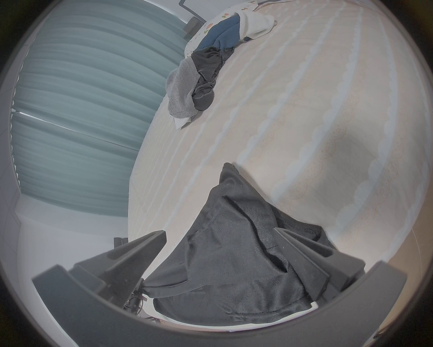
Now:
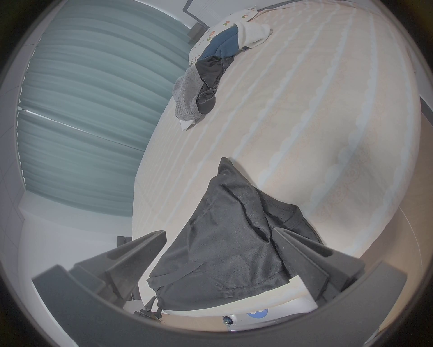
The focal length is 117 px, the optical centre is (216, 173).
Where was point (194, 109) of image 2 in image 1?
[189, 105]
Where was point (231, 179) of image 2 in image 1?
[237, 191]
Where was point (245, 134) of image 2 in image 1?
[252, 136]
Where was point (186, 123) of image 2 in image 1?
[181, 121]
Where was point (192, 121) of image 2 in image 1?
[187, 119]
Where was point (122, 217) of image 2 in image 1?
[119, 217]
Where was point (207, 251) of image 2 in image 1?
[209, 273]
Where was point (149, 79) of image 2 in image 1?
[143, 76]
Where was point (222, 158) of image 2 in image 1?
[225, 164]
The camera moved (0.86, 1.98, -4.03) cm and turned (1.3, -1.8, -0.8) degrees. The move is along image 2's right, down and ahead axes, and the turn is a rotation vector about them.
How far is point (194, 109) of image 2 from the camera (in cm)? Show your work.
Match in image 1: (189, 105)
Lens distortion: too large to triangulate
Estimated depth ≈ 32.0 cm
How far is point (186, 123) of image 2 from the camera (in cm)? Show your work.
Match in image 1: (181, 121)
Lens distortion: small
Without the rotation = (181, 121) rotated by (-1.3, 1.8, 0.8) degrees = (186, 124)
Shift in y = 124 − 123 = 1 px, too small to triangulate
Estimated depth ≈ 38.3 cm
